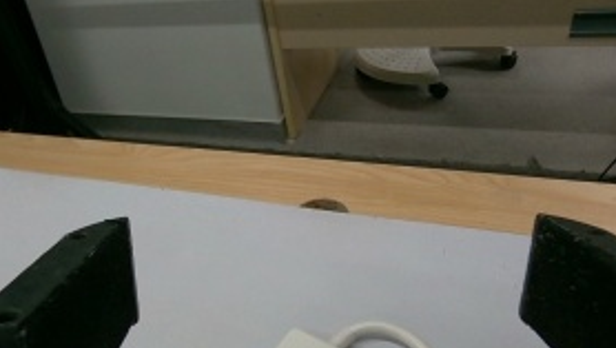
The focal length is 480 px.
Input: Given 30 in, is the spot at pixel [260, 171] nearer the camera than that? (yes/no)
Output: Yes.
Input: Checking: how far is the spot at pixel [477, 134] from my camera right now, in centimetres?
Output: 158.9 cm.
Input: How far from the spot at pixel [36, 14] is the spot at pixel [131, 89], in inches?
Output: 15.1 in.
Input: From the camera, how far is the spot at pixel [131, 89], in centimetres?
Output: 168.0 cm.
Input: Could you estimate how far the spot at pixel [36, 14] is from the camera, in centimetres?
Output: 159.8 cm.
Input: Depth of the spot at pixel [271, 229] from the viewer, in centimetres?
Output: 38.2 cm.
